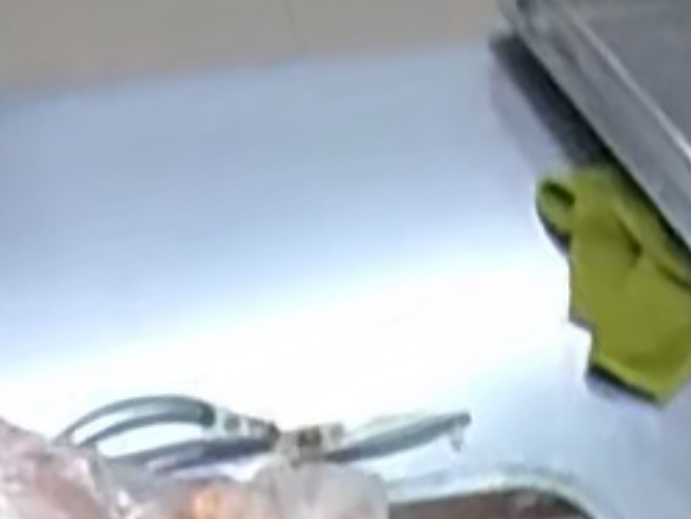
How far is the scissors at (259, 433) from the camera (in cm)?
80.6
